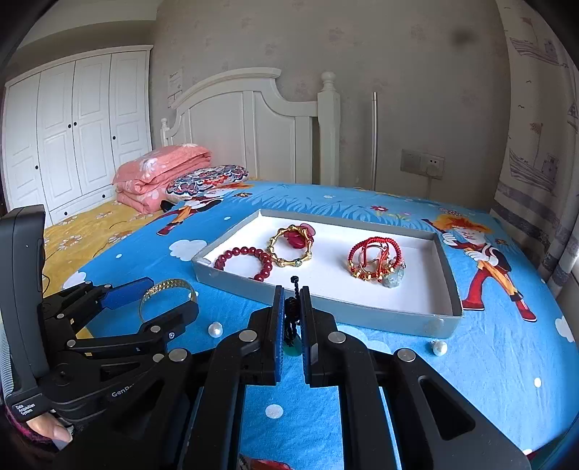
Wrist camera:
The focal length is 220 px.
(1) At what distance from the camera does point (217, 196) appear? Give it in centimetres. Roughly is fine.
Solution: Its depth is about 54 centimetres.
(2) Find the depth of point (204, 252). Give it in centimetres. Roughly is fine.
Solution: 26 centimetres from the camera.
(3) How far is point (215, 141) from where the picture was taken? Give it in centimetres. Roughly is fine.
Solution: Depth: 121 centimetres.
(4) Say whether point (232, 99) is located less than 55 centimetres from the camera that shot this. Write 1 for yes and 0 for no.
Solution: 0
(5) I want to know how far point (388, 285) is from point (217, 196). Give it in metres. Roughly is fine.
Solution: Somewhere around 0.46 metres.
